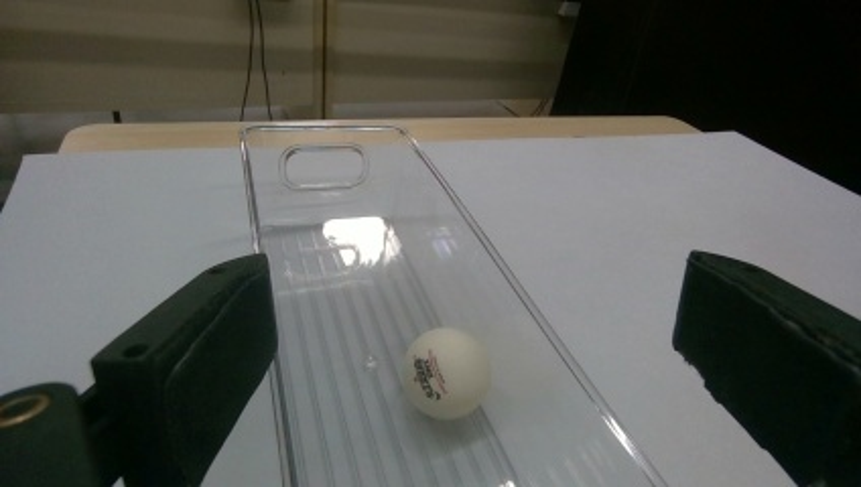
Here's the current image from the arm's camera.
[request] For my lab report, what is the width of the ball near (447, 370) (millimeters)? Use a full sentence.
[reply] Width-wise, the ball near (447, 370) comes in at 38 mm.
